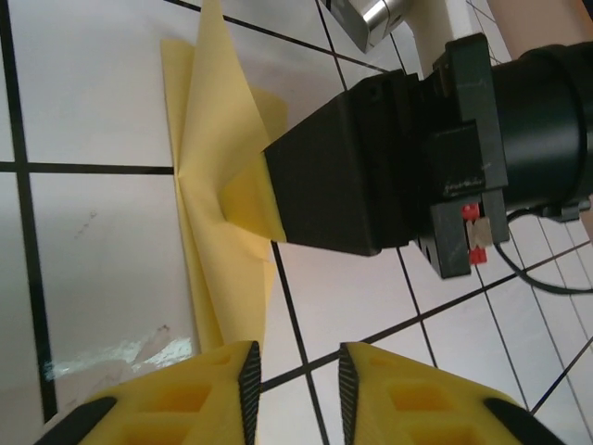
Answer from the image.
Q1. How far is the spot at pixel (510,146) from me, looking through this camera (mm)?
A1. About 119 millimetres.

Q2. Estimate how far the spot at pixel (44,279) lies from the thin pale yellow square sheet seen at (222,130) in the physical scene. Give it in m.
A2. About 0.093 metres.

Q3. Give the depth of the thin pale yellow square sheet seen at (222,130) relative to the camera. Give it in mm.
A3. About 169 millimetres.

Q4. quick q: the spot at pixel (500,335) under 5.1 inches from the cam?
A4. No.

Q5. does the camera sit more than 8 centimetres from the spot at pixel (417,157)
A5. Yes.

